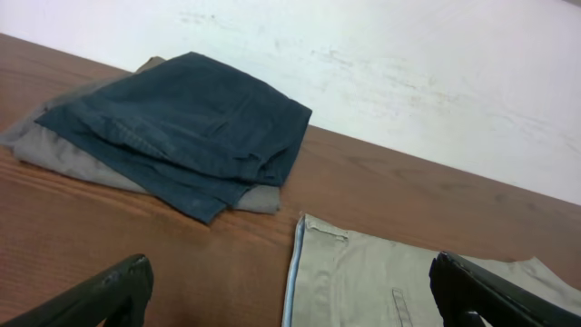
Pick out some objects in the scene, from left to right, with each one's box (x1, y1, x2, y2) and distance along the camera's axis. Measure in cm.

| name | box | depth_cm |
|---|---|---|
| gray folded cloth | [0, 57, 281, 213] | 30.8 |
| dark blue folded cloth | [36, 53, 311, 223] | 38.8 |
| gray folded cloth | [282, 214, 581, 327] | 31.2 |

